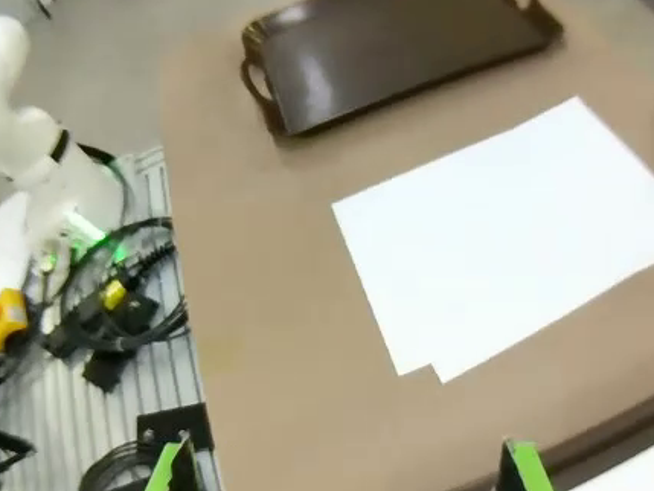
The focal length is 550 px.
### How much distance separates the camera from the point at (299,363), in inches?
Close to 19.8in.

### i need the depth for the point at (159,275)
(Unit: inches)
Around 32.0in.

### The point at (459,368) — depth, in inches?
That's 17.9in.

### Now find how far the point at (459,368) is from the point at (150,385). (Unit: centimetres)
Roughly 44.8cm in a straight line.

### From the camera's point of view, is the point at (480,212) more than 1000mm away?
no

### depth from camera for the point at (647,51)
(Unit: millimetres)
1730mm.

